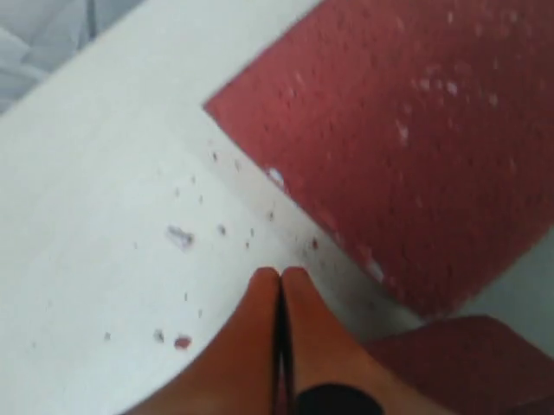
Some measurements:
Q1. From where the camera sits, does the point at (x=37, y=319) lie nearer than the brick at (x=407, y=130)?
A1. no

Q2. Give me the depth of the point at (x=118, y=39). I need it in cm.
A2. around 22.5 centimeters

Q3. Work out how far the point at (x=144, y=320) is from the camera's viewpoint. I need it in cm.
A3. around 20.0 centimeters

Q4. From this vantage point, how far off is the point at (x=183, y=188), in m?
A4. around 0.207 meters

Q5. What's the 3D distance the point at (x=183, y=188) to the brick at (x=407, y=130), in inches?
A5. around 4.3 inches

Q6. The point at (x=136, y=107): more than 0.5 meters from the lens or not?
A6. no

